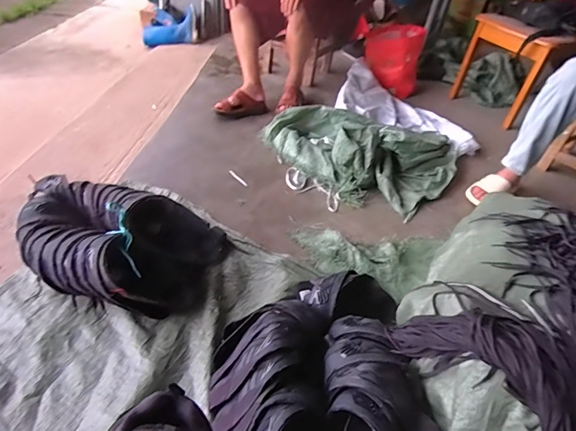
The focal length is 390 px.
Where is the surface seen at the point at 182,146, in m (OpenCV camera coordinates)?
(-0.422, -0.276, 1.577)

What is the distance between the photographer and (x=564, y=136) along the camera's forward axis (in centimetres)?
169.2

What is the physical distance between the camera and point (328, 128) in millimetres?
1767

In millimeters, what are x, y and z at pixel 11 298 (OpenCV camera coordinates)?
(-679, 203, 968)

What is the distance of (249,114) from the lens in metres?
1.821

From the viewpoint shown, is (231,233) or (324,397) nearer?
(324,397)

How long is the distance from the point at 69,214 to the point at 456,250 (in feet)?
3.094

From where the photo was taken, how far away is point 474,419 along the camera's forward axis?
0.645 meters

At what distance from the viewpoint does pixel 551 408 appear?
1.911 ft

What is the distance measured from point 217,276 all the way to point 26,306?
18.11 inches

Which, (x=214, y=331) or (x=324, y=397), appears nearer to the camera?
(x=324, y=397)

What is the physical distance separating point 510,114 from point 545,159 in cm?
42.6

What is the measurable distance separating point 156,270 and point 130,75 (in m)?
1.604

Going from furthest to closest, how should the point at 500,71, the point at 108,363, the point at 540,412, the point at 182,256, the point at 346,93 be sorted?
1. the point at 500,71
2. the point at 346,93
3. the point at 182,256
4. the point at 108,363
5. the point at 540,412

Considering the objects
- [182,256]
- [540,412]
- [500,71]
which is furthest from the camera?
[500,71]

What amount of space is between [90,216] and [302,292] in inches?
22.67

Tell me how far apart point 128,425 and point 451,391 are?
56.1 cm

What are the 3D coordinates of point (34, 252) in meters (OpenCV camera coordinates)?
(-0.590, 0.087, 0.917)

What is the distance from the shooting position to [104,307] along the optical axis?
3.195ft

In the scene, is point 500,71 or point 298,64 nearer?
point 298,64

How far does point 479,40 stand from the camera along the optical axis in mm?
2148

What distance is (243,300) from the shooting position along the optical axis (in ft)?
3.471

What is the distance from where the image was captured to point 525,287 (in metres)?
0.788
